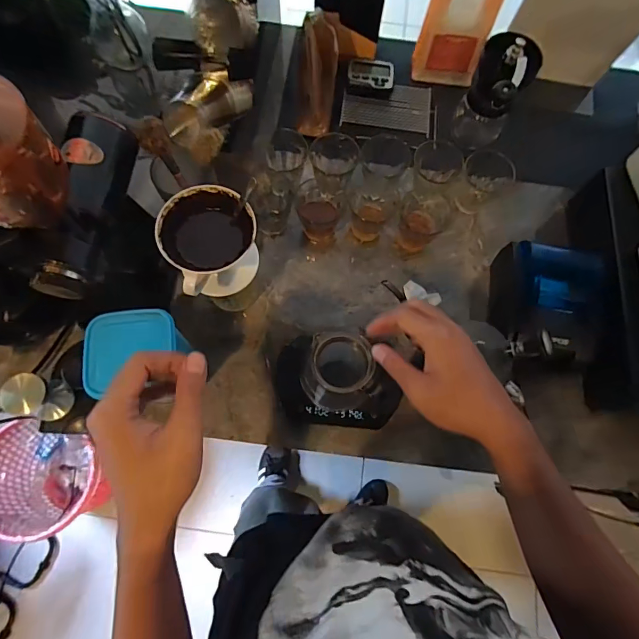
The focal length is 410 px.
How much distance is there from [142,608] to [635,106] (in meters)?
1.067

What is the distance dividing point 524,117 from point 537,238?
0.429 m

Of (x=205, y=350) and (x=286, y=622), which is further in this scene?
(x=205, y=350)

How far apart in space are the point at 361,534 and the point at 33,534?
113.3cm

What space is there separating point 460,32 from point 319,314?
1.809ft

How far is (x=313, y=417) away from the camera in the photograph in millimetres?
581

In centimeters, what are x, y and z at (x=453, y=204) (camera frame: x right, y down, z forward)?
(22.9, -19.5, 69.1)

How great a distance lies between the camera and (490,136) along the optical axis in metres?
0.719

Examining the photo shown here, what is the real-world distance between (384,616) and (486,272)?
21.09 inches

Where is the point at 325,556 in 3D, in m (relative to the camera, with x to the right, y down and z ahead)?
(0.006, 0.215, 0.367)

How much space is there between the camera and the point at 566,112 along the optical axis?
90.4cm

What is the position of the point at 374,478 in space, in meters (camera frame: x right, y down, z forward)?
(0.195, 0.565, 1.437)

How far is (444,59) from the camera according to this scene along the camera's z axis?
2.353 feet

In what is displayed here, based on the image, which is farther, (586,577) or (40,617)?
(40,617)

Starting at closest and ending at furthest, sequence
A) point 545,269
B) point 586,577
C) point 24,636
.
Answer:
point 586,577, point 545,269, point 24,636

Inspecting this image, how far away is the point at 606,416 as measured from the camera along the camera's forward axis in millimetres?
597

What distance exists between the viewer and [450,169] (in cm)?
68.3

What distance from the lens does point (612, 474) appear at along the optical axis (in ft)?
1.913

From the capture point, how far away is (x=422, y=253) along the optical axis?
0.680 metres

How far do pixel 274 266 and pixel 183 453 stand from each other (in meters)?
0.410

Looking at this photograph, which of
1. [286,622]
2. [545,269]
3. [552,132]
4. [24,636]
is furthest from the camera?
[24,636]

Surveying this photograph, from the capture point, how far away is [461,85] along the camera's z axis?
2.439 feet

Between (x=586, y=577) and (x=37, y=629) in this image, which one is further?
(x=37, y=629)
